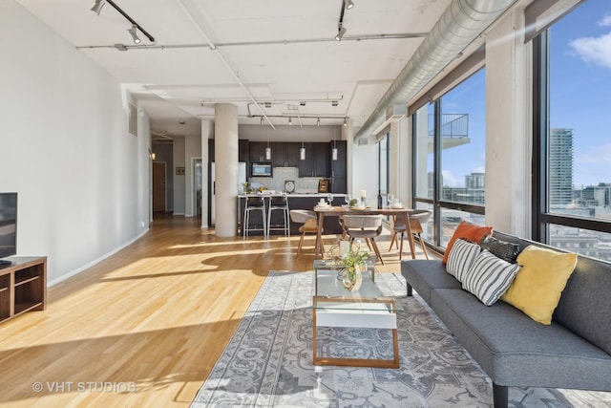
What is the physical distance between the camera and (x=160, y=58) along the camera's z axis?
527cm

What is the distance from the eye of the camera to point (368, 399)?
192 cm

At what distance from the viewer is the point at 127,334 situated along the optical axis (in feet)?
9.17

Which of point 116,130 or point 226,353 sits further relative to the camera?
point 116,130

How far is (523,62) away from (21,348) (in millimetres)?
5097

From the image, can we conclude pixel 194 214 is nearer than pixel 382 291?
No

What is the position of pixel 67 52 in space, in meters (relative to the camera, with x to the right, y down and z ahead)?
(-3.15, -2.01, 4.56)

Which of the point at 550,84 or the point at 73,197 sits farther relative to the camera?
the point at 73,197

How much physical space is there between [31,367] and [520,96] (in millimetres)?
4741

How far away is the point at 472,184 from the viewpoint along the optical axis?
16.2ft

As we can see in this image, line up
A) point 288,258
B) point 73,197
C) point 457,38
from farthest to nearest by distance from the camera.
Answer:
point 288,258
point 73,197
point 457,38

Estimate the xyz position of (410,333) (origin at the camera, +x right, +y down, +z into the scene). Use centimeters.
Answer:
(84, 105, 277)

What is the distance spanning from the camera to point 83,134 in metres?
4.94

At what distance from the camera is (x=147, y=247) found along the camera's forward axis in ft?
21.8

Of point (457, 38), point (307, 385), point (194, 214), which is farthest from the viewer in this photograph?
point (194, 214)

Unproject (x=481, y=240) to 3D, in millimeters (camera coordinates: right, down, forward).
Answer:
(1611, 332, 3152)

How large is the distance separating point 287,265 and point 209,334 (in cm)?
250

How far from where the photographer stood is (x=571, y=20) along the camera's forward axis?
306cm

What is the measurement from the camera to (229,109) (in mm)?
8234

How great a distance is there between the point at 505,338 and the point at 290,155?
941 cm

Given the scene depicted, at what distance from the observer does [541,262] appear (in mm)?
2154

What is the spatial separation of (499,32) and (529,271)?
2.88 metres

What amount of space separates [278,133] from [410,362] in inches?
379
